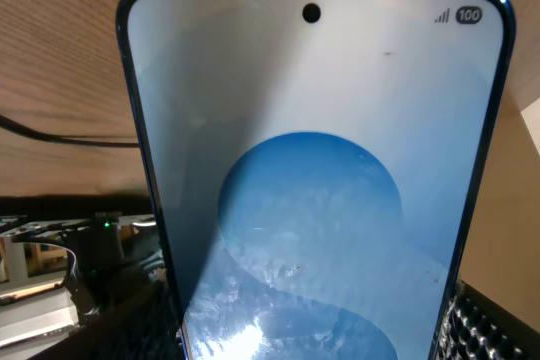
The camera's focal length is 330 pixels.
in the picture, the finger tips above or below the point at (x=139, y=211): Below.
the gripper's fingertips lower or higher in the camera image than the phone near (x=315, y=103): Lower.
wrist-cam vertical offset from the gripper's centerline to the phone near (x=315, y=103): Up: 5.8 cm.
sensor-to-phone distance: 6.4 cm.
